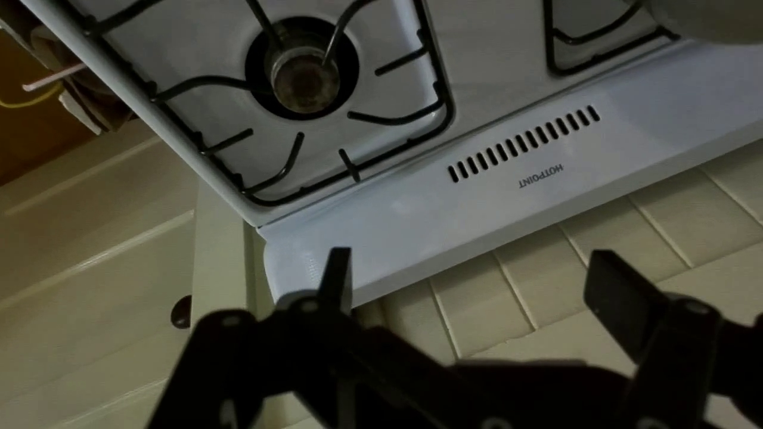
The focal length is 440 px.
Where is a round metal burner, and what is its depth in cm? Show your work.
Location: (311, 87)
Opposite edges: (252, 85), (355, 49)
Apparent size = √((355 − 252)² + (85 − 49)²) = 109 px
True size ≈ 9.2 cm
Distance = focal length × true size / apparent size = 440 × 9.2 / 109 = 37.1 cm
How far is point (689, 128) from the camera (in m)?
0.418
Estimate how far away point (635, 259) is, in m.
0.462
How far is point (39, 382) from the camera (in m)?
0.784
